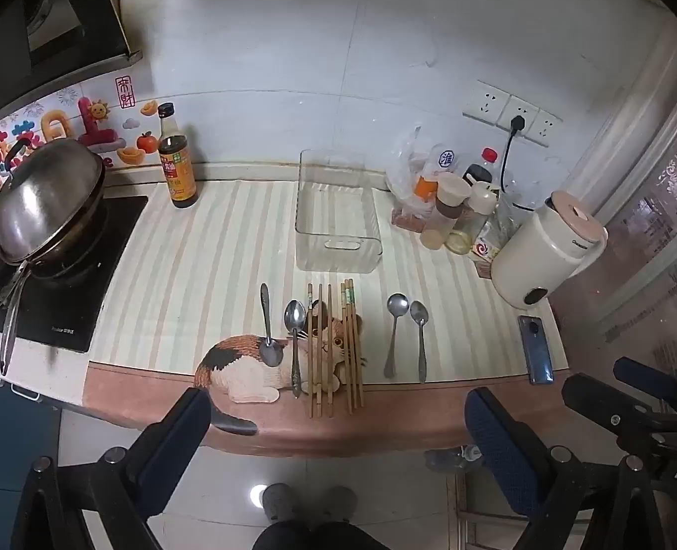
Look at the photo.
Determine the distance from the surface at (549, 143) to the surface at (221, 287). No need to be exact. Answer in a sentence.
=> The actual distance between the surface at (549, 143) and the surface at (221, 287) is close to 0.79 m.
Find the distance between the surface at (417, 296) and the camera. No need to be exact. Answer in a sentence.
=> The surface at (417, 296) appears at a camera distance of 0.53 m.
i need the depth for the surface at (221, 287)
No need to be exact. Answer in a sentence.
=> The z-distance from the camera to the surface at (221, 287) is 0.48 m.
Which sits closer to the camera, the surface at (344, 51) or the surface at (549, 143), in this frame? Answer in a sentence.
=> Depth-wise, of the surface at (344, 51) and the surface at (549, 143), the nearer is the surface at (344, 51).
Tell me the distance between the camera and the surface at (415, 270). No need to be exact. Answer in a sentence.
=> The surface at (415, 270) has a depth from the camera of 0.57 m.
At what distance from the camera does the surface at (512, 155) appear? No need to be exact. Answer in a sentence.
=> The surface at (512, 155) appears at a camera distance of 0.61 m.
what depth is the surface at (156, 362) at
No need to be exact. Answer in a sentence.
=> Relative to the camera, the surface at (156, 362) sits at a depth of 0.39 m.
